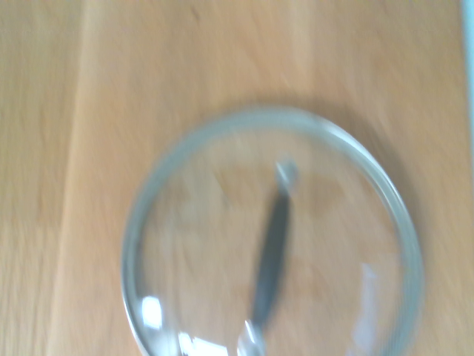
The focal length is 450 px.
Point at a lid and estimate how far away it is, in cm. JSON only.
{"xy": [270, 242], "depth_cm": 27.5}
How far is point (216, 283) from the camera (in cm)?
27.2
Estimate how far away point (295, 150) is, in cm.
28.4
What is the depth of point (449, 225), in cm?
27.5
